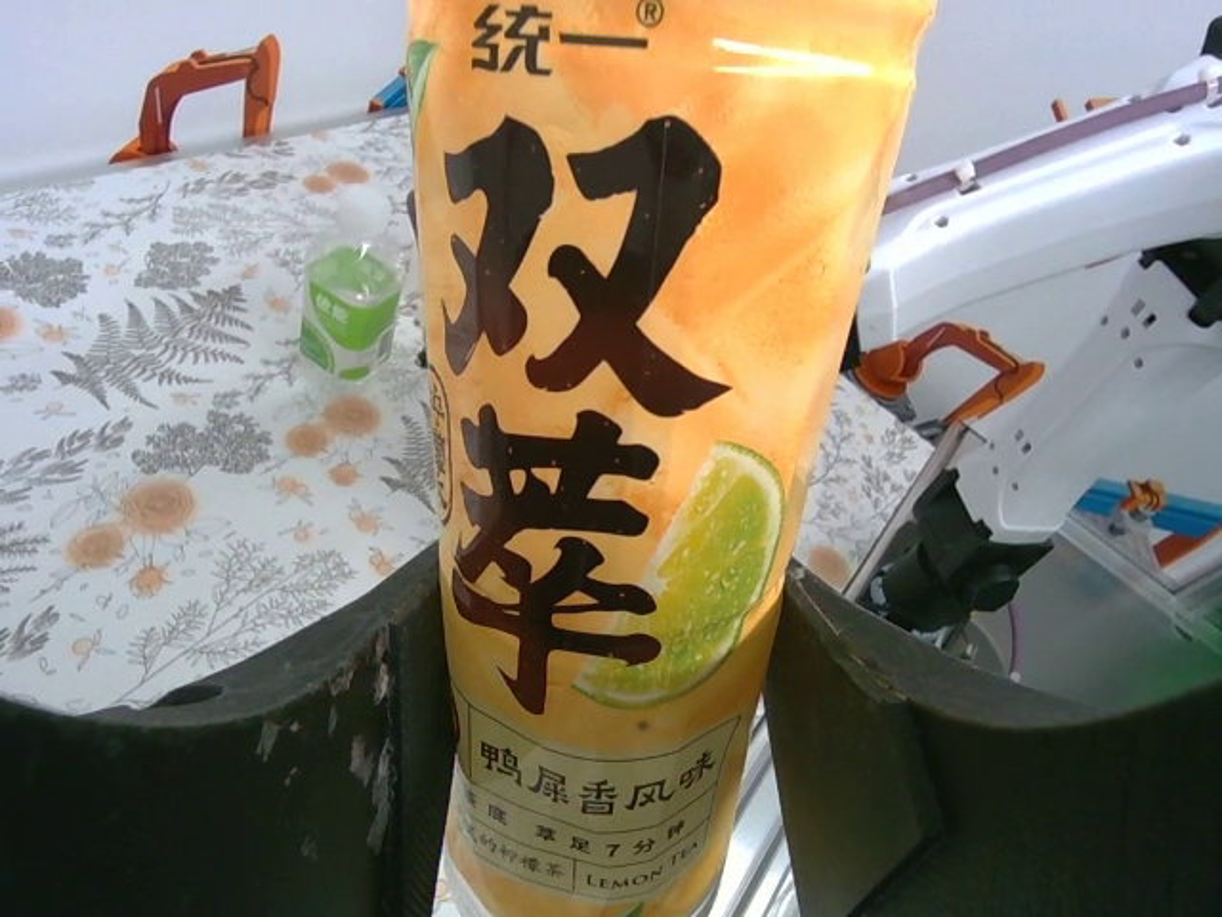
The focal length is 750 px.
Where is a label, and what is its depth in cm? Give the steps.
Location: (604, 830)
Edges: (456, 787), (713, 813)
Apparent span = sqrt((713 - 456)^2 + (813 - 787)^2) = 258 px
Actual span ≈ 4.2 cm
Distance = focal length * actual span / apparent span = 750 * 4.2 / 258 = 12.2 cm
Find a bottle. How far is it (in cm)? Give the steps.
Location: (354, 277)
Edges: (305, 278), (402, 287)
Apparent span = sqrt((402 - 305)^2 + (287 - 278)^2) = 97 px
Actual span ≈ 6.5 cm
Distance = focal length * actual span / apparent span = 750 * 6.5 / 97 = 50.3 cm
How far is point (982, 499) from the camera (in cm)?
50.6
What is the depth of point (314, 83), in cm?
79.8
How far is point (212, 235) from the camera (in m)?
0.64
